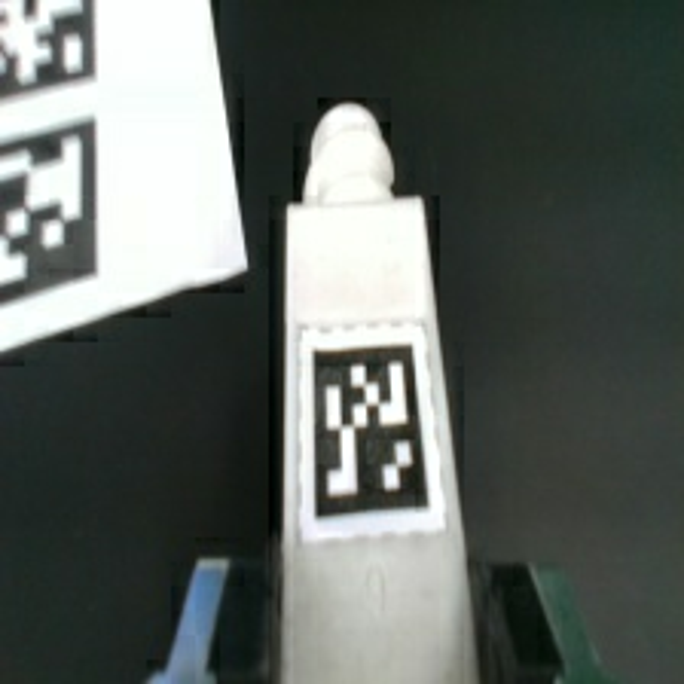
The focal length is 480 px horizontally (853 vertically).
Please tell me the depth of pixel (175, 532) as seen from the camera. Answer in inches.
Around 5.6 in.
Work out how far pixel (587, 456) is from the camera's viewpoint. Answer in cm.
Around 16.0 cm.
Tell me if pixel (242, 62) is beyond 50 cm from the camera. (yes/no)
No.
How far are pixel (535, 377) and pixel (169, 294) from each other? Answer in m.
Around 0.129 m.
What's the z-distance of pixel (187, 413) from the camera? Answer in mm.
Around 155 mm.
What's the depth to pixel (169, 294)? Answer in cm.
Around 17.0 cm.
